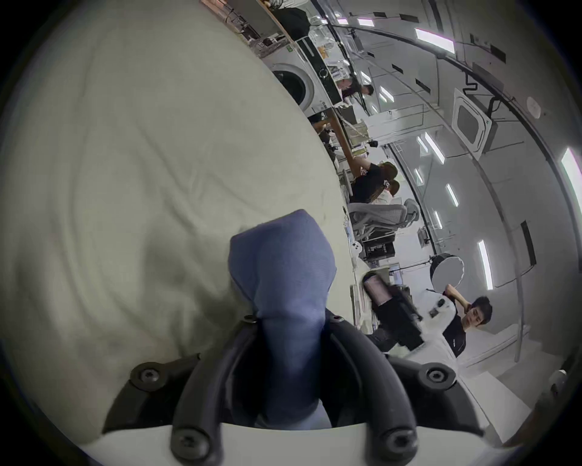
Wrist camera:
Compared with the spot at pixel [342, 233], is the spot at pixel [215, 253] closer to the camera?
Yes
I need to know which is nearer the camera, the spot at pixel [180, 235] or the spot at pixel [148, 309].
The spot at pixel [148, 309]
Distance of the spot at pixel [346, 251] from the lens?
About 68.0 centimeters
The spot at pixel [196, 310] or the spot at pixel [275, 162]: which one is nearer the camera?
The spot at pixel [196, 310]
